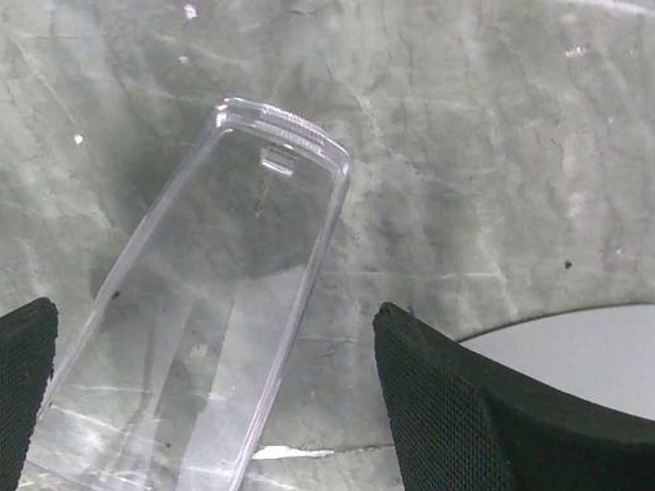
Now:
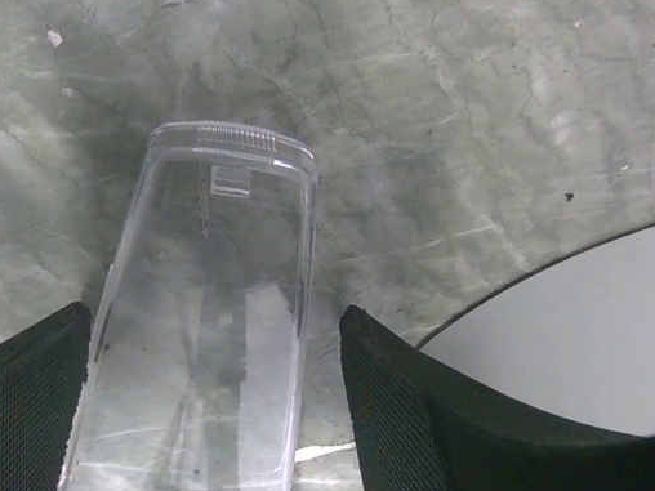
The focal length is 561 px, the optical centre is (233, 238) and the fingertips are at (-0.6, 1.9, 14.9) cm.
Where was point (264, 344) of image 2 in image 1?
[272, 330]
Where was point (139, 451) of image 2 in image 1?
[123, 411]
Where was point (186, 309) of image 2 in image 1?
[215, 280]
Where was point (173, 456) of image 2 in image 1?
[152, 424]
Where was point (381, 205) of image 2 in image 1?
[412, 231]
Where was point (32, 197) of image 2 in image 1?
[117, 143]
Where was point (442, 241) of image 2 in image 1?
[454, 277]
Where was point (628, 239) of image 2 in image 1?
[607, 311]
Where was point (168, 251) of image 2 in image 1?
[219, 223]
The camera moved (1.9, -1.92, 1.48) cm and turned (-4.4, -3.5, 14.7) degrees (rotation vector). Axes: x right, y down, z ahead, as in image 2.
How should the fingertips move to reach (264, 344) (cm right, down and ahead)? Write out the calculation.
Same point in image 1: (272, 330)
Lens distortion: small
Corrected for the turn = (272, 330) rotated by (4.4, 3.5, -14.7) degrees = (322, 270)
Disparity in y = 270 - 344 = -74 px
Pixels from centre = 270 - 238 = 32 px
Depth = (focal length * move down - pixels from centre * move ahead) / disparity = (561 * (-1.92) - 32 * 1.48) / (-74) = (-1077.12 - 47.36) / (-74) = -1124.48 / (-74) = 15.2 cm
Right of the camera = (x - centre x) * depth / focal length = (264 - 233) * 15.2 / 561 = 0.8 cm
Down from the camera = (y - centre y) * depth / focal length = (344 - 238) * 15.2 / 561 = 2.9 cm
Offset = (right, down, depth) - fingertips = (0.8, 2.9, 15.2) - (-0.6, 1.9, 14.9) = (1.4, 1.0, 0.3) cm
Between the fingers? yes
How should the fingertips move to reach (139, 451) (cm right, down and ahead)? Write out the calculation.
Same point in image 1: (123, 411)
Lens distortion: small
Corrected for the turn = (123, 411) rotated by (4.4, 3.5, -14.7) degrees = (200, 381)
Disparity in y = 381 - 451 = -70 px
Pixels from centre = 381 - 238 = 143 px
Depth = (focal length * move down - pixels from centre * move ahead) / disparity = (561 * (-1.92) - 143 * 1.48) / (-70) = (-1077.12 - 211.64) / (-70) = -1288.76 / (-70) = 18.4 cm
Right of the camera = (x - centre x) * depth / focal length = (139 - 233) * 18.4 / 561 = -3.1 cm
Down from the camera = (y - centre y) * depth / focal length = (451 - 238) * 18.4 / 561 = 7.0 cm
Offset = (right, down, depth) - fingertips = (-3.1, 7.0, 18.4) - (-0.6, 1.9, 14.9) = (-2.5, 5.1, 3.5) cm
Between the fingers? no
